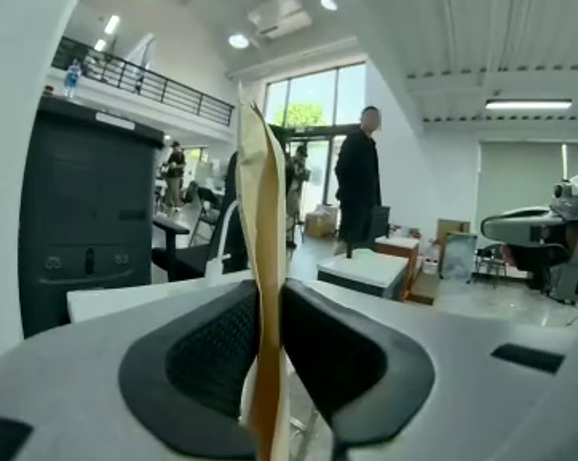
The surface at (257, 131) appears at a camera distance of 0.1 m.
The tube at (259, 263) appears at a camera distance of 0.1 m.
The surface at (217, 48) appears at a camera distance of 5.6 m.
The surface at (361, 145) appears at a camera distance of 2.0 m.
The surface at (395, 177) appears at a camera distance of 4.9 m.
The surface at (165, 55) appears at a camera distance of 4.6 m.
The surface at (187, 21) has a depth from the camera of 4.4 m.
